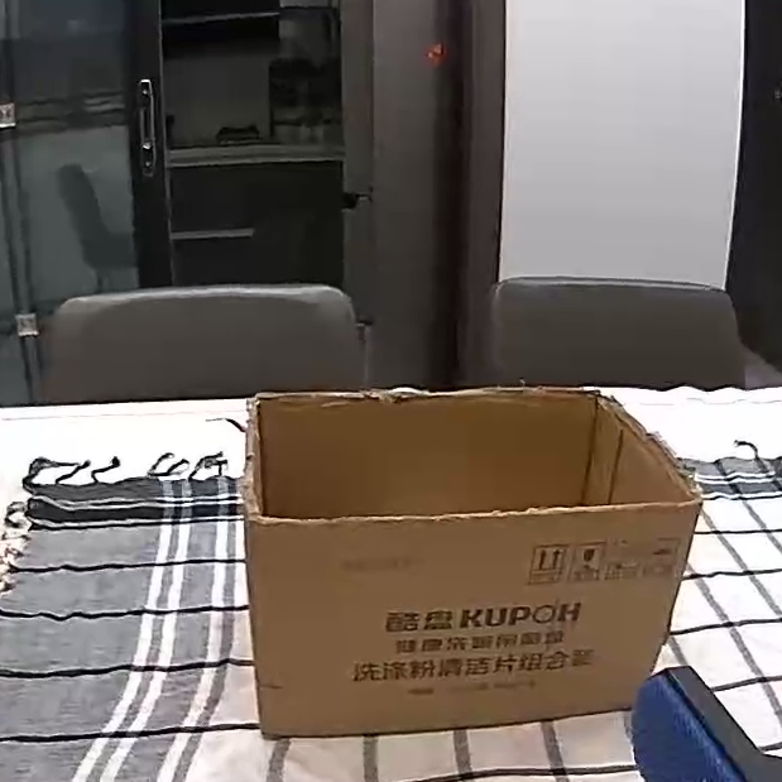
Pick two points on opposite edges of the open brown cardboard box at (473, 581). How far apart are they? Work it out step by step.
Real span ≈ 20.9 cm
Opposite edges: (468, 389), (478, 728)
Apparent span = √((478 - 468)² + (728 - 389)²) = 339 px
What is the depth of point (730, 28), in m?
1.39
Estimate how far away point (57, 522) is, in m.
0.64
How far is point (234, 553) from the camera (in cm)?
59.5
